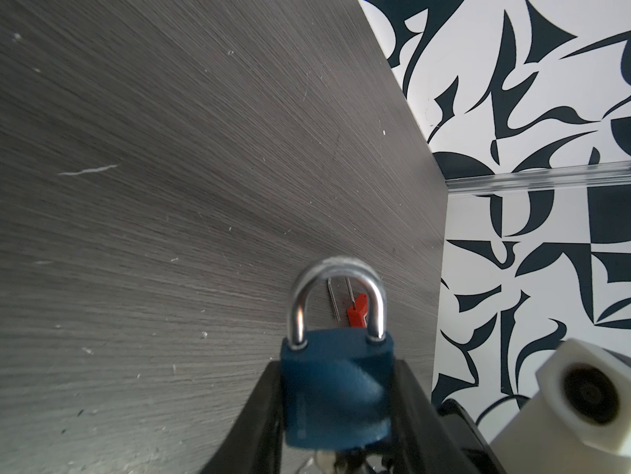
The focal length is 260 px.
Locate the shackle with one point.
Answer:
(338, 266)

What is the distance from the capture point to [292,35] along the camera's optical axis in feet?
0.822

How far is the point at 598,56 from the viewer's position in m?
0.362

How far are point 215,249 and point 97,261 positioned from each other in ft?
0.214

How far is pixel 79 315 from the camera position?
143 mm

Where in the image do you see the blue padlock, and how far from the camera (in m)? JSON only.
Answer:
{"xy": [335, 402], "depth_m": 0.085}

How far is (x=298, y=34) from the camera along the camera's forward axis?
0.257 m

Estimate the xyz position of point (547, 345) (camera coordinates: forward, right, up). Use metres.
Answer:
(0.536, 0.494, -0.215)

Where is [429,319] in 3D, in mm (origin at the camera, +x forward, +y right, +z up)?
(580, 257, -171)

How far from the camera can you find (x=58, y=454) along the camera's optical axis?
140 mm

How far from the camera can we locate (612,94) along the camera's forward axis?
40.5cm

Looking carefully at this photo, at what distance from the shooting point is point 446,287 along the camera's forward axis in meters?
0.699

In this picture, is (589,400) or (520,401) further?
(520,401)

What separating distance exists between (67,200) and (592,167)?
0.869m

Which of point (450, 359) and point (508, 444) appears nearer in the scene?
point (508, 444)

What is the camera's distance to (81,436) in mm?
146

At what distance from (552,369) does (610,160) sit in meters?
0.712

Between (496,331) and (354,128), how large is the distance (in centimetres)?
56.9

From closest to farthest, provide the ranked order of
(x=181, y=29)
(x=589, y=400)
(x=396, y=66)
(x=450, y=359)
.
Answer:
(x=589, y=400) < (x=181, y=29) < (x=396, y=66) < (x=450, y=359)
